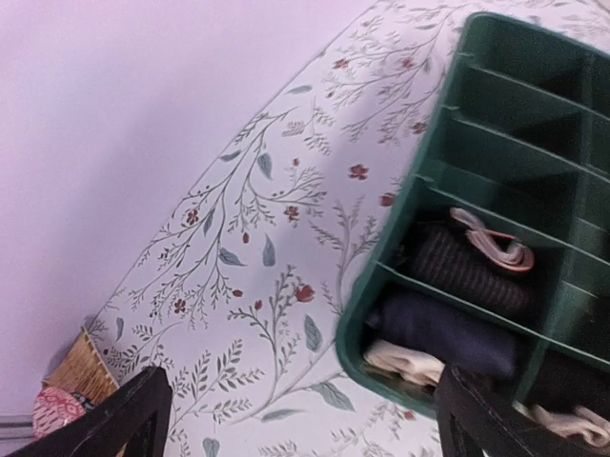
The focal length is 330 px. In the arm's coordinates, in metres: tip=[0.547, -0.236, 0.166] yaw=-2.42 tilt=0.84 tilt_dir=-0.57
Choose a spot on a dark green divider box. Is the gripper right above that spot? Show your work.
Dark green divider box: pixel (513, 151)
Spot straight below the gripper: (363, 358)
Error right in the image ≈ 0.127 m
Error up in the image ≈ 0.134 m
Image right, in the arm's axes = (cos(yaw), sin(yaw)) = (cos(-2.42), sin(-2.42)) = (-0.751, -0.661)
Image up, in the arm's axes = (-sin(yaw), cos(yaw)) = (0.661, -0.751)
Move = error right × image right + error up × image up = 0.127 × (-0.751, -0.661) + 0.134 × (0.661, -0.751) = (-0.007, -0.185) m
Goal = tip + move = (0.547, -0.236) + (-0.007, -0.185) = (0.540, -0.421) m
Distance to move = √((-0.007)² + (-0.185)²) = 0.185 m
Lined up (within 0.02 m)? 0.185 ≥ 0.02, so no
